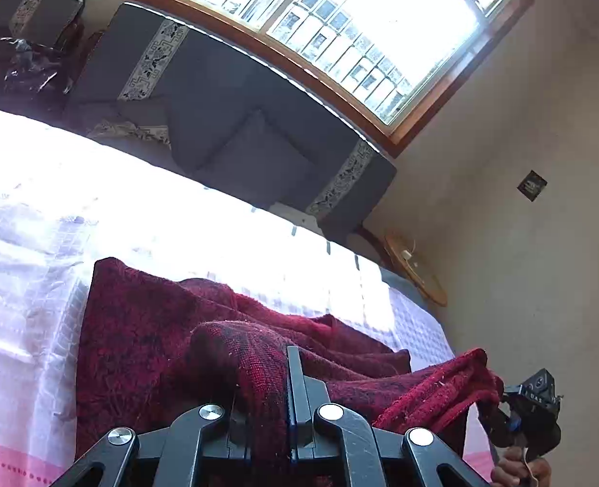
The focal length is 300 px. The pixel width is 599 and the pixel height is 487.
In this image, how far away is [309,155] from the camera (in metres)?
1.294

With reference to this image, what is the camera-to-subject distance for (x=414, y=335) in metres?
0.645

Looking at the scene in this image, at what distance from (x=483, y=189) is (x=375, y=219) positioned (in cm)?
84.7

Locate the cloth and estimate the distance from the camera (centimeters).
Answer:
(152, 336), 20.3 centimeters

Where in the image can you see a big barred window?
(315, 14)

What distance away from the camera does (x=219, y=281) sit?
355mm

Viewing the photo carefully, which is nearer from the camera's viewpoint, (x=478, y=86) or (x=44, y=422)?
(x=44, y=422)

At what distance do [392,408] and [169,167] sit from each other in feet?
3.621

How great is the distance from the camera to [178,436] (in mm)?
60

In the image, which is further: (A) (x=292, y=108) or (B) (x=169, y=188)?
(A) (x=292, y=108)

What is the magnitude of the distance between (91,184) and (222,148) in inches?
34.37

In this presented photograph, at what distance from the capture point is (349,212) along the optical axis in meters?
1.533

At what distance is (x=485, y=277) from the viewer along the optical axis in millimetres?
1542

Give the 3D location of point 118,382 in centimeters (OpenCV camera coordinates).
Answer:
(-12.6, 9.6, 16.1)

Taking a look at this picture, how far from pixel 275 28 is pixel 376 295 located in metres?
1.339

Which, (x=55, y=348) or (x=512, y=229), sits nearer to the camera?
(x=55, y=348)

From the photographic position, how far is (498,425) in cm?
31.8

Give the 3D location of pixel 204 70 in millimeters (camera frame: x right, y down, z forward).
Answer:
(-349, -695, 977)

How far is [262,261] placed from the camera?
45.0cm
